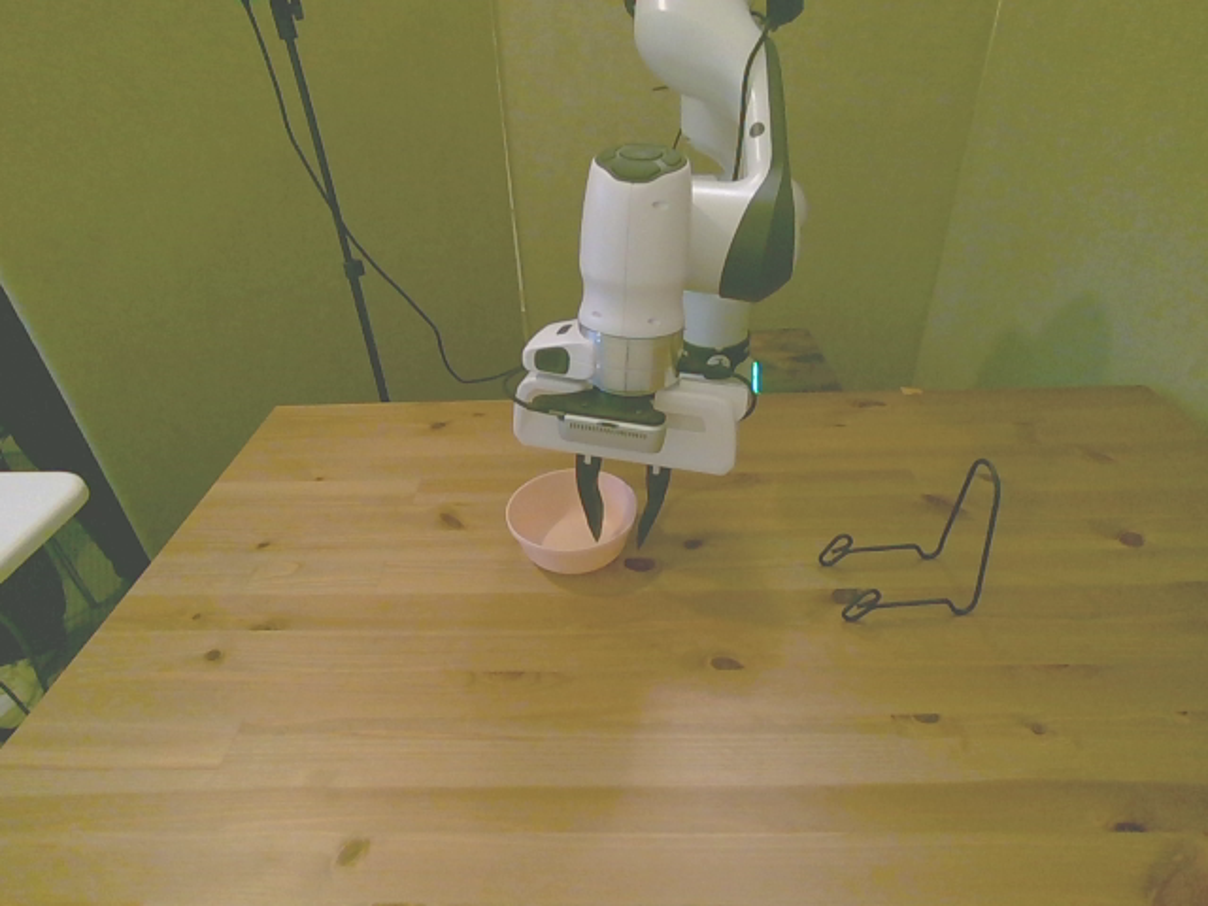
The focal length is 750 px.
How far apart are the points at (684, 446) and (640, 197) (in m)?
0.209
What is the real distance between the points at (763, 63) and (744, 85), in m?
0.025
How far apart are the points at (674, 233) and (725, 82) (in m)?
0.227
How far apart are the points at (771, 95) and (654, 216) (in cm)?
21.5
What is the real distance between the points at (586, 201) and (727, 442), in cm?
22.3
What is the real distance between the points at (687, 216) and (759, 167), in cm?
12.5
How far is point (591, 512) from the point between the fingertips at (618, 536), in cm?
4.0
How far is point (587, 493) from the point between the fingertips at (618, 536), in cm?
5.9
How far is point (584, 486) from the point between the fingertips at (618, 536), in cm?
6.7
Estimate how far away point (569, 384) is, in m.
0.622
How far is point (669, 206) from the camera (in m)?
0.535
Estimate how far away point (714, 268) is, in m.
0.620
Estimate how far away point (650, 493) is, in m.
0.673
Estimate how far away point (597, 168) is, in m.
0.545
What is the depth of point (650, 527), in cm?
69.0
